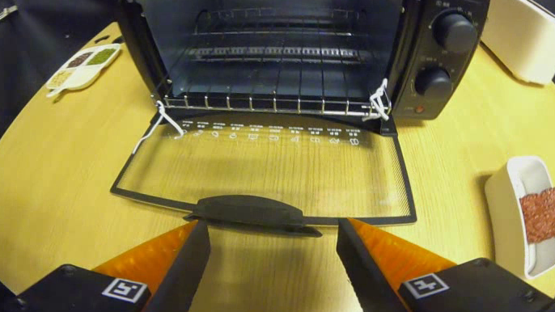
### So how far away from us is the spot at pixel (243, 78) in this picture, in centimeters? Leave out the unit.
32

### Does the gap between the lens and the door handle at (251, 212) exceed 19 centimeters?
Yes

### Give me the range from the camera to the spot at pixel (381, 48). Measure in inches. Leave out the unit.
9

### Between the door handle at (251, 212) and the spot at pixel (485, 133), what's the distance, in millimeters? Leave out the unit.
313

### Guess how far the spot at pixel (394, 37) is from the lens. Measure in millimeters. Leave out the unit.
193

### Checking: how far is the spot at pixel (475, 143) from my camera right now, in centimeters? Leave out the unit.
27

